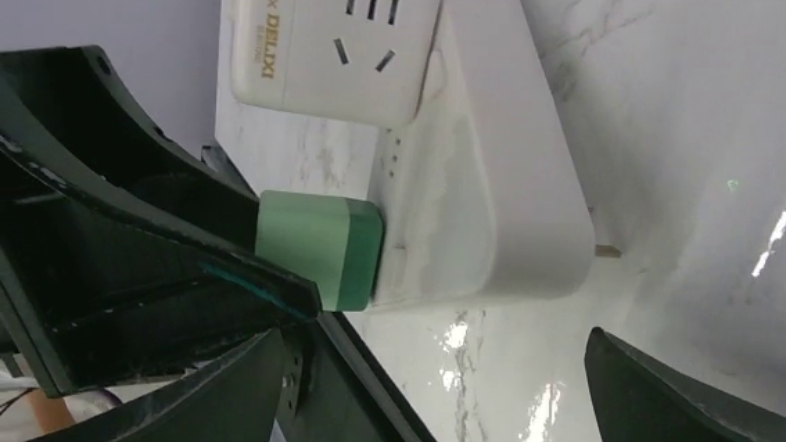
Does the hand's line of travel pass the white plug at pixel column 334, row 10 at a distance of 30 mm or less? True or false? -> False.
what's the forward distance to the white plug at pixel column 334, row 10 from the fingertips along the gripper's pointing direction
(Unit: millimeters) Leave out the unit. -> 74
